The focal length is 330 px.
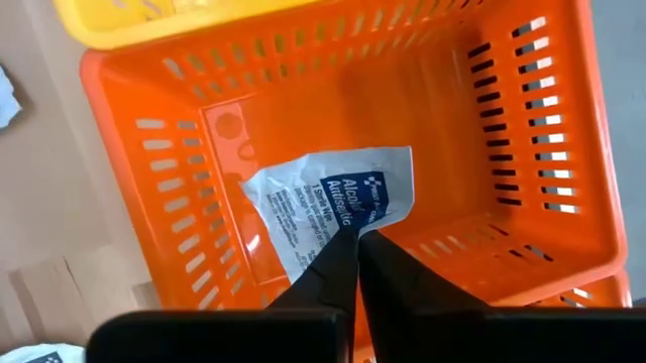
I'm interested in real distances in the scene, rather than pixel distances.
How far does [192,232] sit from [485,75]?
5.46 inches

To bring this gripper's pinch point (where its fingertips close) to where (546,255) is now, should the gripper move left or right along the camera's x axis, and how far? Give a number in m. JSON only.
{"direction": "right", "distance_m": 0.073}

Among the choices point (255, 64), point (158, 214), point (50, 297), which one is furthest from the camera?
point (50, 297)

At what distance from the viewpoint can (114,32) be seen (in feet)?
0.276

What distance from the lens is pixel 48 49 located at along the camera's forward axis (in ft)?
0.442

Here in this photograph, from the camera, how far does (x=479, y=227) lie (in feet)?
0.526

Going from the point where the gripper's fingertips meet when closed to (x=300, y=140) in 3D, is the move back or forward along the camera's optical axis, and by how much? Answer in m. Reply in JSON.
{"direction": "forward", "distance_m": 0.042}

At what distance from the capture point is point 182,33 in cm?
8.9

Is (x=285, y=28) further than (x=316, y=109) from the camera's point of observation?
No

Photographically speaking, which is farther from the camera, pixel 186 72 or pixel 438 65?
pixel 438 65

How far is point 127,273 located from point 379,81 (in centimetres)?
14.7

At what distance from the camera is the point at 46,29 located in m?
0.134

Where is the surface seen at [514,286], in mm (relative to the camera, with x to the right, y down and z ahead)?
(65, 37, 114)

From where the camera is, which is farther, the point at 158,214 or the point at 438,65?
the point at 438,65

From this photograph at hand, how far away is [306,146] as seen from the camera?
15.1 centimetres

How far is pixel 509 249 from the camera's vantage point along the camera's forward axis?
0.138m

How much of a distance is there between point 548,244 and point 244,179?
0.430ft

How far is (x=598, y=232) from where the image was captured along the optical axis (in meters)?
0.116

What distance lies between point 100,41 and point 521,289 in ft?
0.487

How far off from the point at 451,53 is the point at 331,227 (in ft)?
0.324

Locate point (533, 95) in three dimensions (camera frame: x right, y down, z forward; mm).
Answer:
(78, -34, 125)

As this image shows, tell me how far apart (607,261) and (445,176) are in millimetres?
69

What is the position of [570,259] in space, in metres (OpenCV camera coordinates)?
(0.089, 0.029, 0.119)

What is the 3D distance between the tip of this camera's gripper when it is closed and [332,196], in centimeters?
3.6

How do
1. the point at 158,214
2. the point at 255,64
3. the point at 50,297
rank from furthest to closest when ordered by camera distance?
the point at 50,297 > the point at 255,64 > the point at 158,214

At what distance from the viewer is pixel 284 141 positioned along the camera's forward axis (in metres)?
0.150

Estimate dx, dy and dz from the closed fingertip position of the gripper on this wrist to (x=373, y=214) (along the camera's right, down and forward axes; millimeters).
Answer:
(8, -4, 33)
